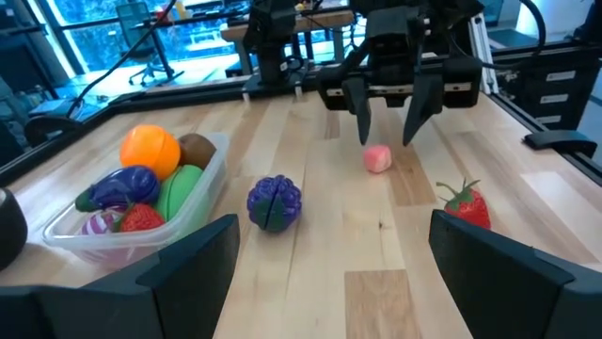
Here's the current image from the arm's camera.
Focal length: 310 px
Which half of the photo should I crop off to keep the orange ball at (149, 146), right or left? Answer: Right.
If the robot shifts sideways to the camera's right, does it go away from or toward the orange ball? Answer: Away from.
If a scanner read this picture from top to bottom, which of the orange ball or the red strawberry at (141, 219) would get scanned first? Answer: The orange ball.
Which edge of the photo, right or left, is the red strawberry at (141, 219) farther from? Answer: Right.
